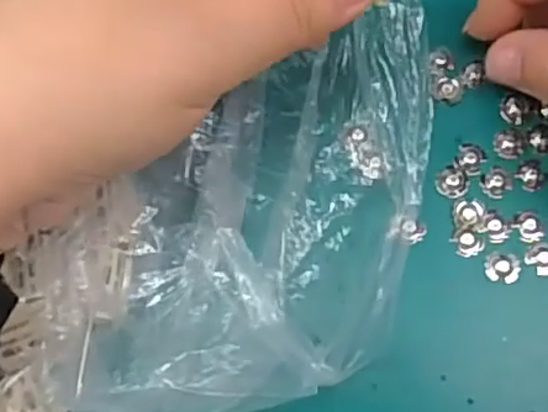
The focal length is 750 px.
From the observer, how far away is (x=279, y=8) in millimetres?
176

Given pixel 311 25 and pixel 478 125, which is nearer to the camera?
pixel 311 25

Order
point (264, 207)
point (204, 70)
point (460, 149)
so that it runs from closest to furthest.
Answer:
point (204, 70), point (264, 207), point (460, 149)

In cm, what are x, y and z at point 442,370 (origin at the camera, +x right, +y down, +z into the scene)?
(5.1, 5.0, 22.5)

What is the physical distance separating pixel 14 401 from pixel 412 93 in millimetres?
148

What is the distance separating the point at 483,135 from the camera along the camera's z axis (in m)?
0.244

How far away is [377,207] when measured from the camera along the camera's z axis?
0.230 meters

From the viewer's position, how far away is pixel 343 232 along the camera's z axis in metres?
0.234

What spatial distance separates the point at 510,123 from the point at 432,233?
0.047 metres

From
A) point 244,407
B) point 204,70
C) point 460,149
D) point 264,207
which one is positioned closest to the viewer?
point 204,70

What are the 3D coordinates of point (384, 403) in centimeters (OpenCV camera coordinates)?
(3.3, 5.9, 22.4)

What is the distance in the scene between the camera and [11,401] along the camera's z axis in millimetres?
209

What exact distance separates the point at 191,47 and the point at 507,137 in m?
0.126

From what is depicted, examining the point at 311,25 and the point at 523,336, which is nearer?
the point at 311,25

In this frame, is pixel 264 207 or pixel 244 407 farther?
pixel 264 207

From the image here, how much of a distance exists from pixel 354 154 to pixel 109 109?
0.102 meters

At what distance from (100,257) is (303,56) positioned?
91 millimetres

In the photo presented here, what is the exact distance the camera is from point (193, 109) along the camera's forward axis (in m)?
0.169

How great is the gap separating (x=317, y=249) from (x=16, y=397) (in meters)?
0.097

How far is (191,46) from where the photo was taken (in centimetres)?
16.2

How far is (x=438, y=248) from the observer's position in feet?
0.768

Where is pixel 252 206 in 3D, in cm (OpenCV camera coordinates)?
(-0.6, 0.0, 22.0)

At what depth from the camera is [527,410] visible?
22.2 cm
